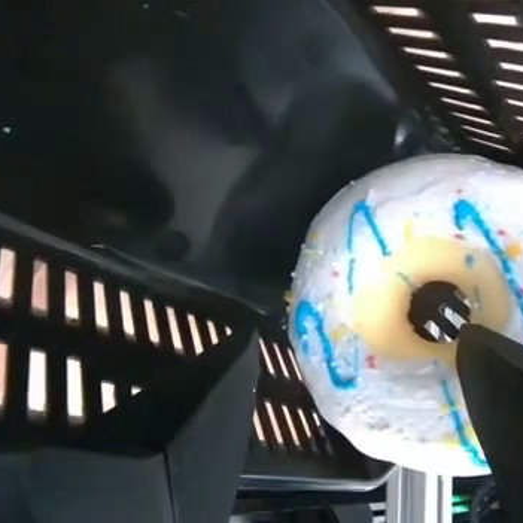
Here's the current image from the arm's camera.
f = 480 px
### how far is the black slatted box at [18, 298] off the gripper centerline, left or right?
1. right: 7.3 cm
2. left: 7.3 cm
2. left: 7.3 cm

